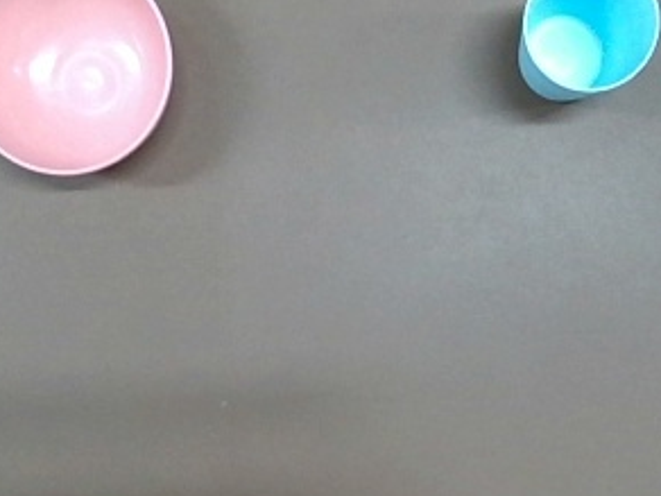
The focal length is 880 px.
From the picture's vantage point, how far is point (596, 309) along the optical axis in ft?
1.879

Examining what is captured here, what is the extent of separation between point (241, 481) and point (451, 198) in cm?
23.6

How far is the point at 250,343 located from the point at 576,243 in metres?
0.225

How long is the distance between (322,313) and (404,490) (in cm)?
13.1

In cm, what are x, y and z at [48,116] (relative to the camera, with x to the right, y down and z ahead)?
(-18.2, -8.4, 58.4)

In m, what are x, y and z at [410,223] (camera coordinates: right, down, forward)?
(0.053, -0.015, 0.581)

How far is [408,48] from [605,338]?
9.02 inches

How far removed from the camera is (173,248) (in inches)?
23.23

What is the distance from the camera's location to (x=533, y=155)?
0.578 meters

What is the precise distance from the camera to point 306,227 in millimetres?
585

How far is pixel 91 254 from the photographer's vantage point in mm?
593

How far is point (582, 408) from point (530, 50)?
0.762 feet

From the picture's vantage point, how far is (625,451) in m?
0.569

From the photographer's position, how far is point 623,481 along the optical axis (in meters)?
0.569

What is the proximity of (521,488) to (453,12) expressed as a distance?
31.6cm

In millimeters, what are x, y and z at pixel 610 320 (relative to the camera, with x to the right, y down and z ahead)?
(185, 48, 572)

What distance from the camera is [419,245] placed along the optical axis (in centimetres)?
58.1

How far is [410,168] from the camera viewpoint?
582 mm
